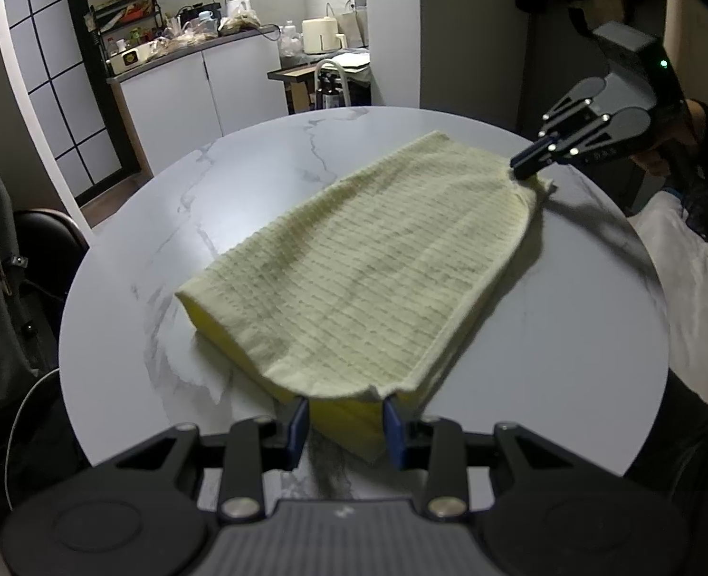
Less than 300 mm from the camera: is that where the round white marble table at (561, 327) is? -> yes
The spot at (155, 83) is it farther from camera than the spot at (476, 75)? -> yes
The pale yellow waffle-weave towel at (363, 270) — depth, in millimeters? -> 229
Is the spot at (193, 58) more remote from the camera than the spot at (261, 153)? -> yes
